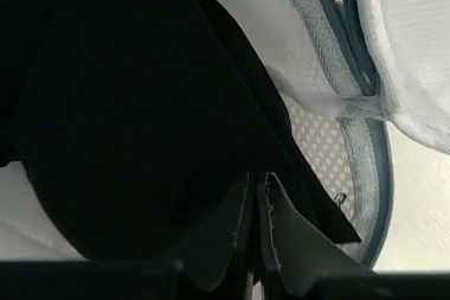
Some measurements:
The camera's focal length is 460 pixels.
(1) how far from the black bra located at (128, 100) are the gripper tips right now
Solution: 83 millimeters
